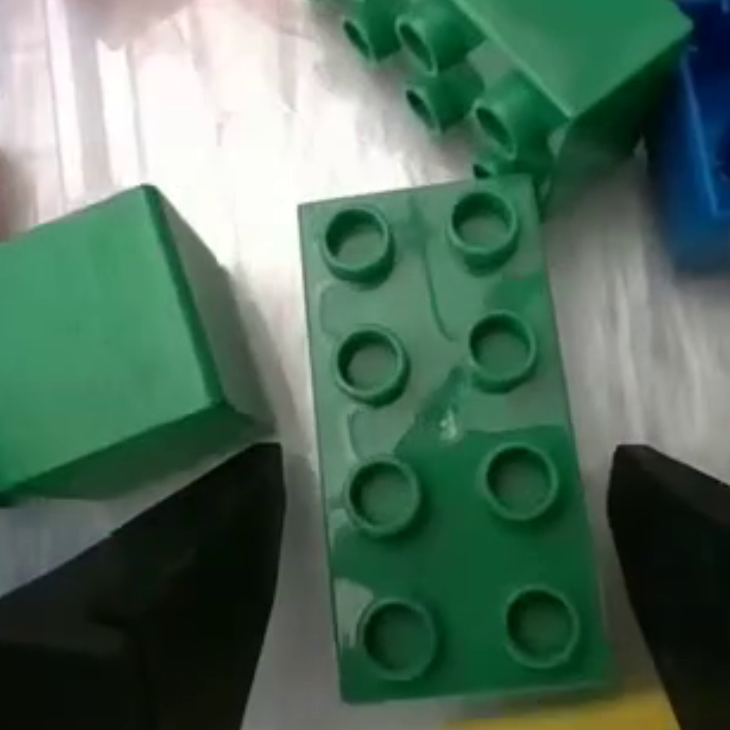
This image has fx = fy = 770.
Q1. Someone facing the camera is told to glance toward the long green block at (536, 34). With 12 o'clock straight ahead, should they glance nearer 9 o'clock or 3 o'clock? Format: JSON
A1. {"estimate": "9 o'clock"}

Q2. Starting a slow downward pan at the top of the picture, which would a viewer see before the other: the small green block at (462, 576) or the long green block at (536, 34)? Format: JSON
A2. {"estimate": "the long green block"}

